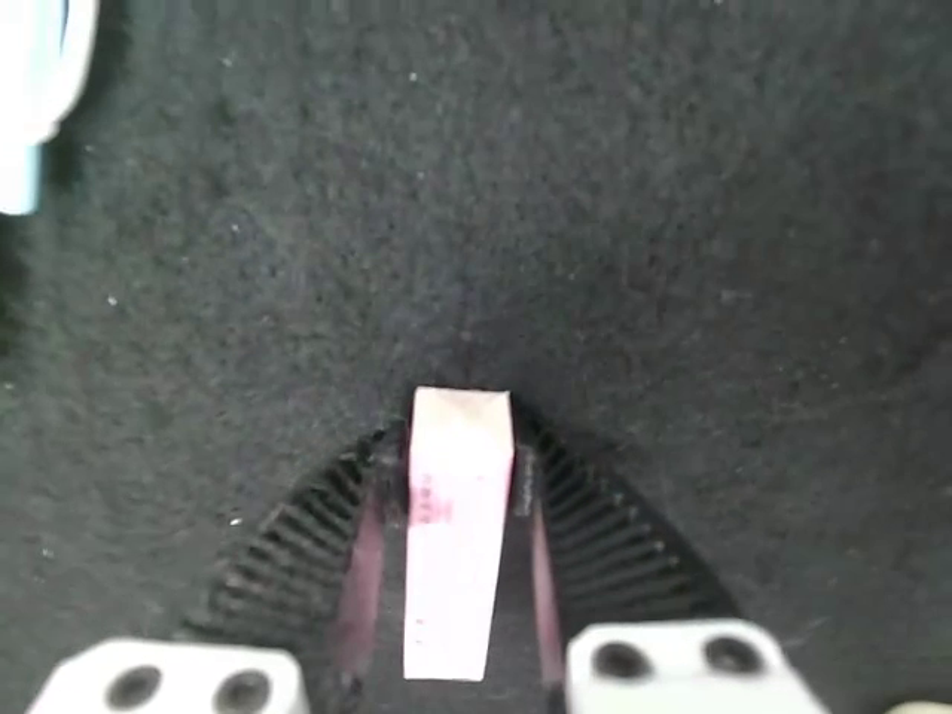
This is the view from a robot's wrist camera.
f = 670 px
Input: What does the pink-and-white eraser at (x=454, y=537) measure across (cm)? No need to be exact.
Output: roughly 2 centimeters
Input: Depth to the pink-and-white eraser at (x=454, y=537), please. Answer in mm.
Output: roughly 124 millimeters
